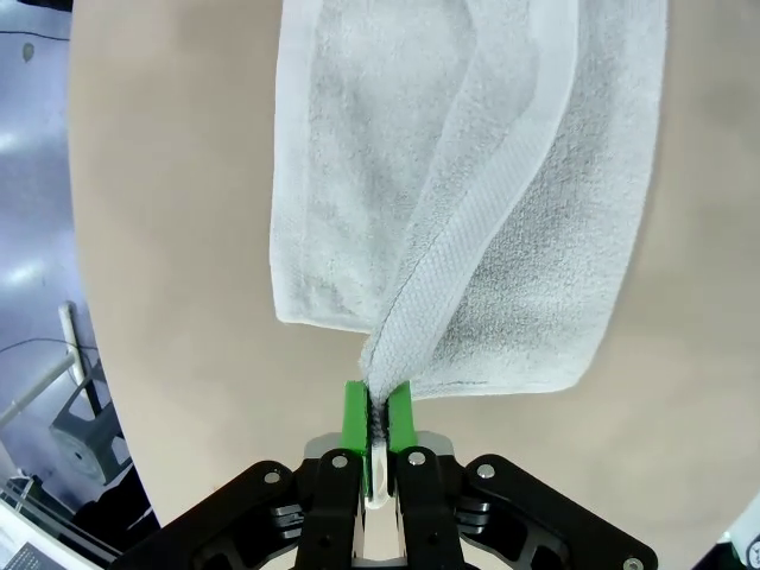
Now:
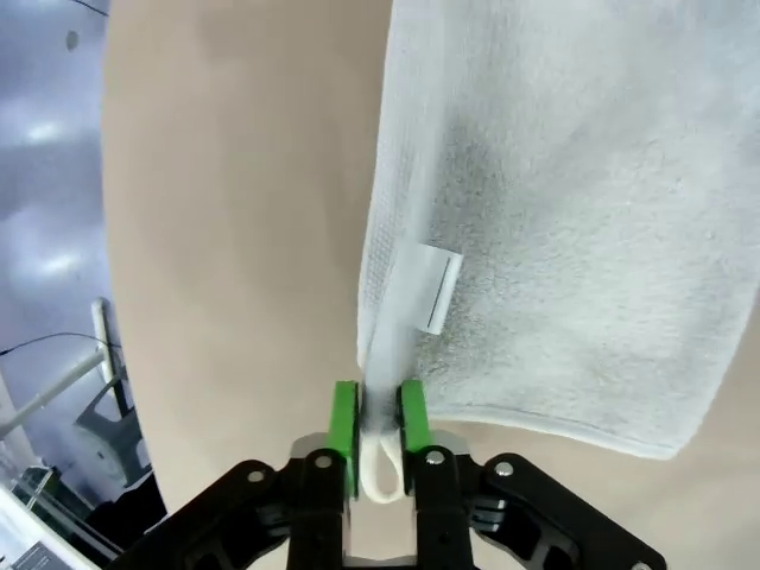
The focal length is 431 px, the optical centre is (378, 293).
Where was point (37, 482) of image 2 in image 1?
[21, 489]
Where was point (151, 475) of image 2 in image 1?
[130, 472]
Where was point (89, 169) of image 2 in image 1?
[50, 176]
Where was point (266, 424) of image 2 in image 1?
[214, 383]
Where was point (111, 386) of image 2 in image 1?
[82, 388]
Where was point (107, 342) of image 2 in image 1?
[76, 345]
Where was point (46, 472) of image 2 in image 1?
[28, 481]
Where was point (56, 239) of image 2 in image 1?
[21, 247]
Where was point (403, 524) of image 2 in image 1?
hidden
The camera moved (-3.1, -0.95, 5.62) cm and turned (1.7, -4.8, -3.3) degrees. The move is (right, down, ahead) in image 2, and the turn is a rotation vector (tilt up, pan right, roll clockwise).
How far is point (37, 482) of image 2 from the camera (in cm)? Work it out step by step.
Same point in image 1: (21, 489)
Lens distortion: too large to triangulate
Estimated depth ≈ 201.6 cm
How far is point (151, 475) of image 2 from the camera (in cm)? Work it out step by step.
Same point in image 1: (130, 472)
Lens distortion: too large to triangulate
Estimated depth ≈ 151.2 cm
